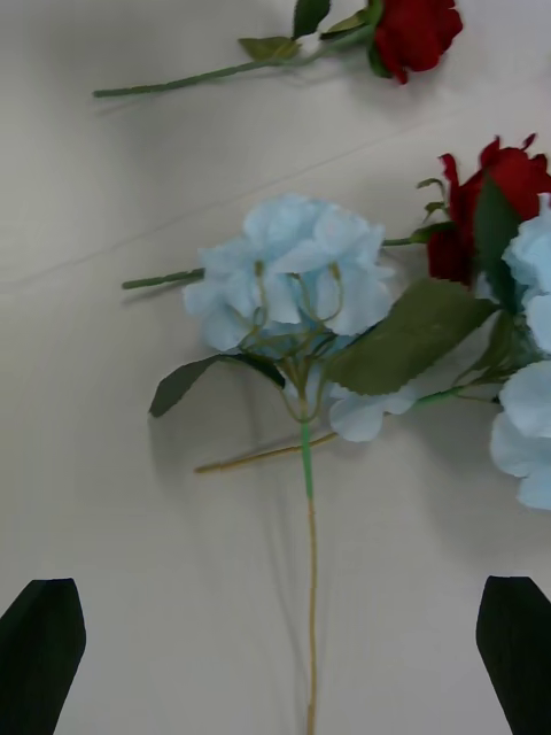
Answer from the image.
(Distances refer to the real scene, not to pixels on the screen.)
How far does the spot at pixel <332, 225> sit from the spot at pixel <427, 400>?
142 mm.
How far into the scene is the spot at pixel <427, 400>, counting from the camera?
291 mm.
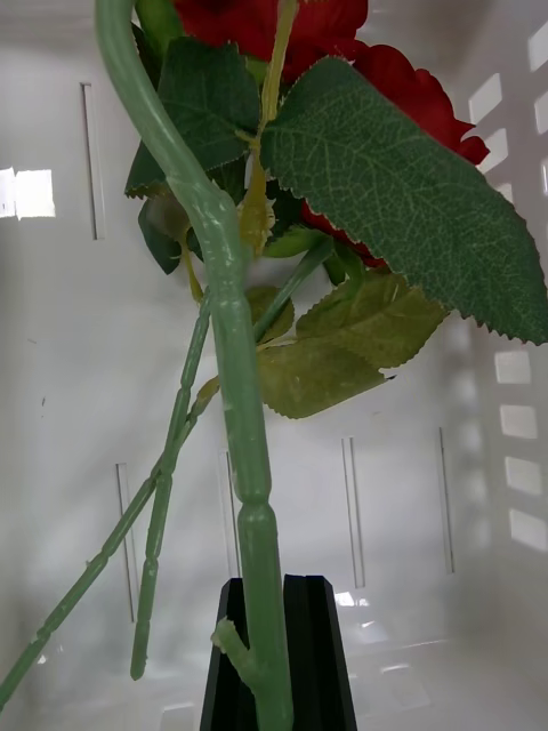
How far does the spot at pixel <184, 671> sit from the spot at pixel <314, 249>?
202 mm.
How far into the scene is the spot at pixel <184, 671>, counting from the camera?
210 mm.
